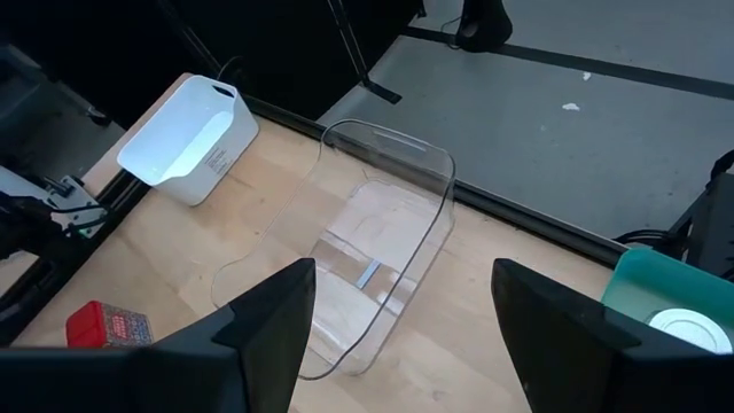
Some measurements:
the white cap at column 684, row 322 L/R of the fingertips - Right.
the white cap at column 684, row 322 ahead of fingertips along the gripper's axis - 11 cm.
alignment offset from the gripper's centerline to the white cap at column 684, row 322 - Right by 20 cm / down by 10 cm.
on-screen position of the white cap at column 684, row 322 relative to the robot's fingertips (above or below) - Below.
